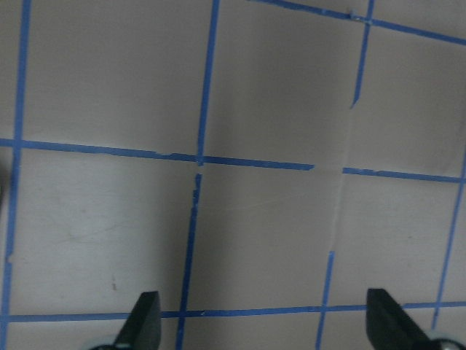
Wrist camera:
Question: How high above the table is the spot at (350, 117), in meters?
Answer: 0.000

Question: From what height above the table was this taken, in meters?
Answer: 0.493

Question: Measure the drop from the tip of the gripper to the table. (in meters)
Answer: 0.348

